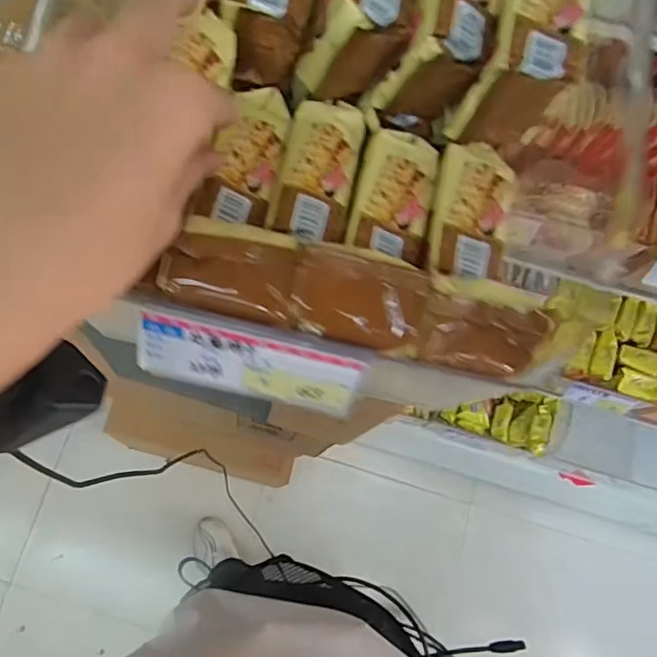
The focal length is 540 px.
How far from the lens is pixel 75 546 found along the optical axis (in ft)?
4.497

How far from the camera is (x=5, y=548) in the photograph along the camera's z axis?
130.2 centimetres

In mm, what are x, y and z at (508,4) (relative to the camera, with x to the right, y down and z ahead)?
(82, -153, 295)

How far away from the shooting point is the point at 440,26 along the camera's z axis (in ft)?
0.938

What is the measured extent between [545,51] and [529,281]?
0.686 meters

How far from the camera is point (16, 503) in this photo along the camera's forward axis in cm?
133.1

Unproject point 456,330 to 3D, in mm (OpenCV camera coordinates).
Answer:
(55, 3, 256)

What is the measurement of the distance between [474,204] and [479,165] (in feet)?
0.078

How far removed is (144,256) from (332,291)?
0.264ft

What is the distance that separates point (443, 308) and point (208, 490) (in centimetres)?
133.1

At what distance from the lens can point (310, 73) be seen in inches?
12.32

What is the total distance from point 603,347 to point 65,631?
4.743 ft

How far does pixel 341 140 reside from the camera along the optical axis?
1.056 feet

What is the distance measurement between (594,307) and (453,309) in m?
0.784

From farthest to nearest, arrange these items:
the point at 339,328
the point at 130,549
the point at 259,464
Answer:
the point at 130,549 → the point at 259,464 → the point at 339,328

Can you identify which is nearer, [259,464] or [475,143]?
[475,143]

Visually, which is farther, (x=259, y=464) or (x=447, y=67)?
(x=259, y=464)

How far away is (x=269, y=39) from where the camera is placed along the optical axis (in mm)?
295

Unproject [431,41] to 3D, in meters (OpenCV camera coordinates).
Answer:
(0.046, -0.135, 0.287)

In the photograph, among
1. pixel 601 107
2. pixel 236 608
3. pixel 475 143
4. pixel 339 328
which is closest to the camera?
pixel 339 328

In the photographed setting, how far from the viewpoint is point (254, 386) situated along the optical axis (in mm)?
259

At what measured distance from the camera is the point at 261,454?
1.258m
